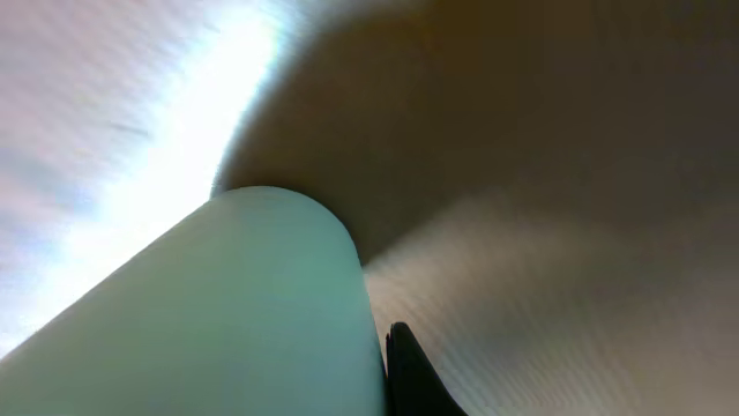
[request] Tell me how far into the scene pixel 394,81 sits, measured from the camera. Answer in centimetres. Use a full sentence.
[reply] The range from the camera to pixel 394,81 is 9.4 cm.
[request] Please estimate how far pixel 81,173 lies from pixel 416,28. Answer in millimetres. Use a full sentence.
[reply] The direct distance between pixel 81,173 and pixel 416,28 works out to 117 mm.
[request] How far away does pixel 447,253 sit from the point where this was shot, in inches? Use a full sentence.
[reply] The depth of pixel 447,253 is 5.0 in.
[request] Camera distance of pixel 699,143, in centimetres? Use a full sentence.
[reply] Pixel 699,143 lies at roughly 9.6 cm from the camera.
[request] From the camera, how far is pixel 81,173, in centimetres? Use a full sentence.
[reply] The distance from the camera to pixel 81,173 is 12.3 cm.
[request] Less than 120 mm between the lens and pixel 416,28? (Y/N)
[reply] Y
